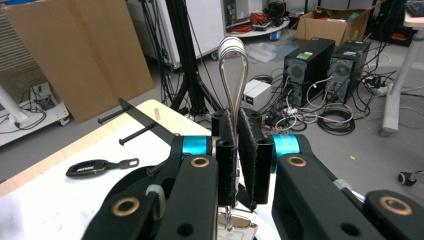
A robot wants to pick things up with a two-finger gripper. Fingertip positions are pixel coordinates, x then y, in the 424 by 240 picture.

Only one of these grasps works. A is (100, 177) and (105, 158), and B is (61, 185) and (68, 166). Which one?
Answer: A

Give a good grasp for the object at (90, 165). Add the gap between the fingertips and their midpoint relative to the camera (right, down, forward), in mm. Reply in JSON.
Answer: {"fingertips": [[93, 182], [104, 157]], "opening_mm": 67, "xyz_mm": [-242, 107, 465]}

